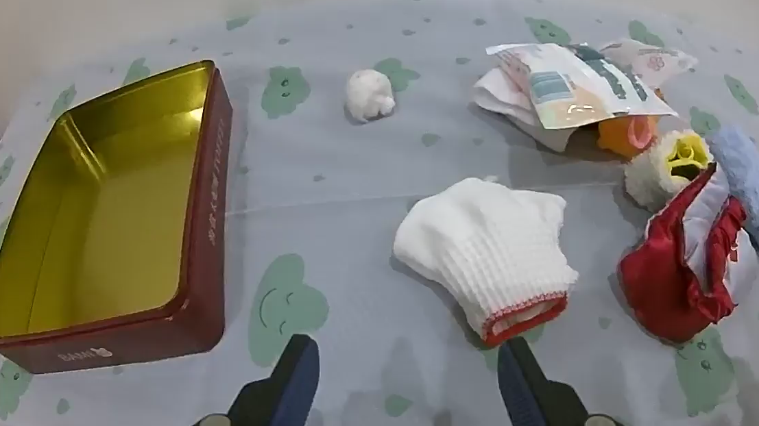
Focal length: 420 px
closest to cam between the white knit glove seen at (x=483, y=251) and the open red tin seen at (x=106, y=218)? white knit glove
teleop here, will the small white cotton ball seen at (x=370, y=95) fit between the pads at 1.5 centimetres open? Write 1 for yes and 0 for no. 0
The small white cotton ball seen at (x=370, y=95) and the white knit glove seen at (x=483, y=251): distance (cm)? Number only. 15.6
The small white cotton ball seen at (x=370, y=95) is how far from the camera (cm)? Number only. 30.5
